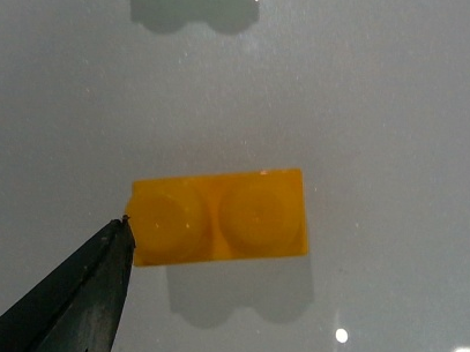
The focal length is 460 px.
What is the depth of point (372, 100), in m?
0.225
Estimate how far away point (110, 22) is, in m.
0.239
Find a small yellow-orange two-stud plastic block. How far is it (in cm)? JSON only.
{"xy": [219, 218], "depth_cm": 15.5}
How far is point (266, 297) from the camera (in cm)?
20.9
